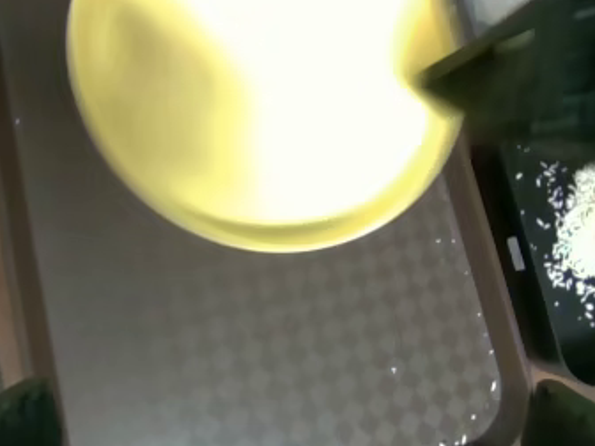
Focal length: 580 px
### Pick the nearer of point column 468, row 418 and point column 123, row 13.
point column 123, row 13

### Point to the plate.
column 264, row 68

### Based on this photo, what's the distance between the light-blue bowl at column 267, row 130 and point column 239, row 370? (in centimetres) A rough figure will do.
no light-blue bowl visible

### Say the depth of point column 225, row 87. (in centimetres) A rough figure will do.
28

